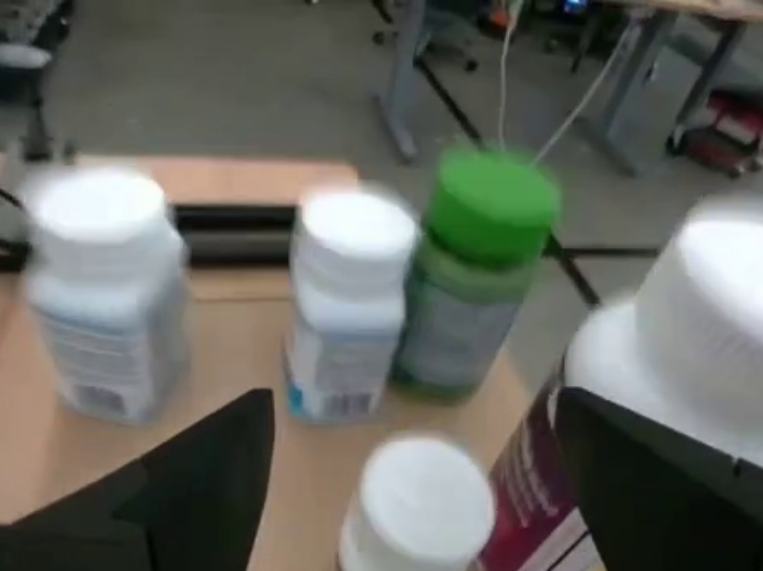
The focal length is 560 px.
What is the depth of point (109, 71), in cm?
255.3
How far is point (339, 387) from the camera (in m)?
0.20
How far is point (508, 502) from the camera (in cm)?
16.2
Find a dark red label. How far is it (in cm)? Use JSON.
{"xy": [532, 495], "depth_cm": 15.0}
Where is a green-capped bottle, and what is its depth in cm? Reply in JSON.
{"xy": [475, 275], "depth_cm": 18.8}
